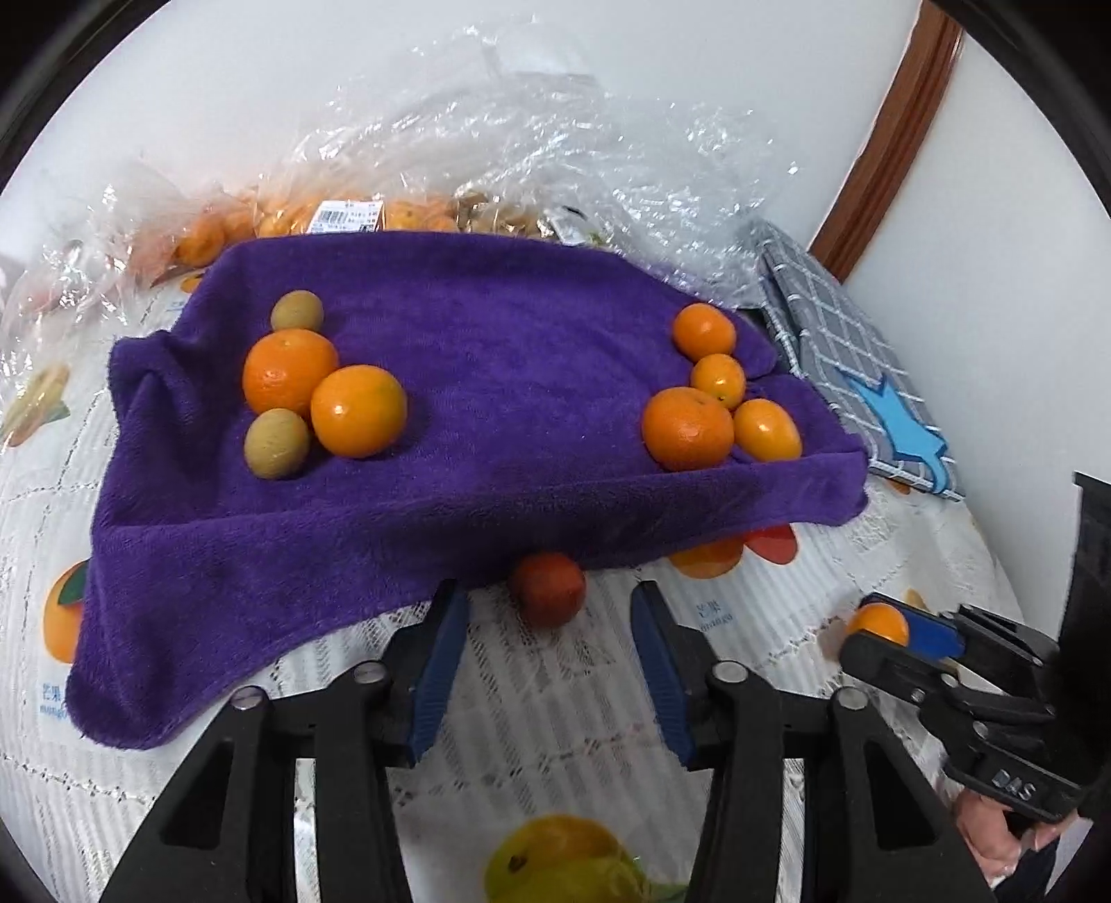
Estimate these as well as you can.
> Scanning the photo from the right edge inward, does the reddish orange located at (549, 589) show up later than the small orange located at (880, 624)?
yes
> After turning this image a quarter turn clockwise, is the reddish orange located at (549, 589) above or below the small orange located at (880, 624)?
above
